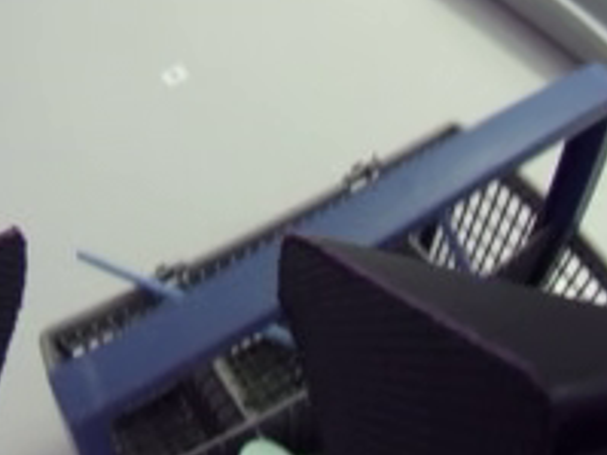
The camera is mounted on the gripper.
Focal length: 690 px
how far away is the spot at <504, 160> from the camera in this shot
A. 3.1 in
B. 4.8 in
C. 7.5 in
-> C.
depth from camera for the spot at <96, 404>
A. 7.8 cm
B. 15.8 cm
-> B.
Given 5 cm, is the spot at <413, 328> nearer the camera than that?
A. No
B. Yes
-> A.
